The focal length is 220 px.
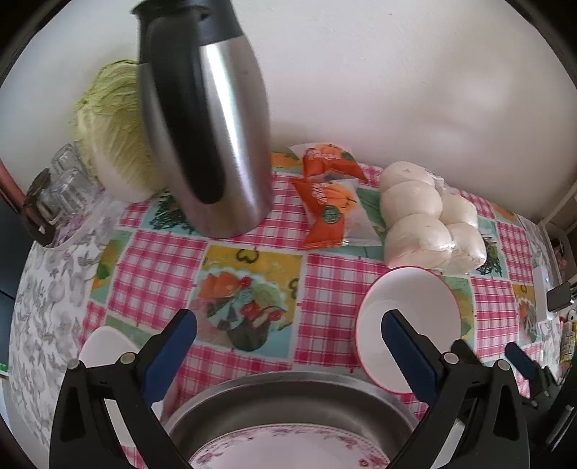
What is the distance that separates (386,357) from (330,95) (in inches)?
13.89

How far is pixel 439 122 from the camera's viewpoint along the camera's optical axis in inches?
10.15

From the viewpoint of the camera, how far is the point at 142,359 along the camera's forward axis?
0.062 meters

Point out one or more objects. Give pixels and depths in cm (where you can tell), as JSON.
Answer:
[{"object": "metal pan", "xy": [288, 400], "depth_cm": 14.8}, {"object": "flowered plate", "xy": [288, 447]}, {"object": "cabbage", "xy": [111, 130]}, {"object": "steel thermos jug", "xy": [205, 119], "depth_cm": 9.3}]

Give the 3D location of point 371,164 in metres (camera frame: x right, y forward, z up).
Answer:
(0.154, 0.364, 0.152)

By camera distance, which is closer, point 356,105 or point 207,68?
point 207,68

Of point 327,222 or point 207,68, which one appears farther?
point 327,222

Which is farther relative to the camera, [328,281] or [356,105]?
[356,105]

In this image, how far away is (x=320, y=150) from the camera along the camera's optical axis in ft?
0.914

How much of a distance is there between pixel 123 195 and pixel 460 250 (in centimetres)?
43.0

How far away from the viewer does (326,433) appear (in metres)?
0.128

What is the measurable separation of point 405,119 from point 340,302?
29.9cm

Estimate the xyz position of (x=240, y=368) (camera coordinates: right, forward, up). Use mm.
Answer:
(-47, 194, -120)

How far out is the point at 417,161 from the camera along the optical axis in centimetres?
33.5

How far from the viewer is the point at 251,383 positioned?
0.139 m

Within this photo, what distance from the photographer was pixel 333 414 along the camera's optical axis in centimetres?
14.1

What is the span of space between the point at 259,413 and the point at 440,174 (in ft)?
1.553

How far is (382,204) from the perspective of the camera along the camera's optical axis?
25.4 cm
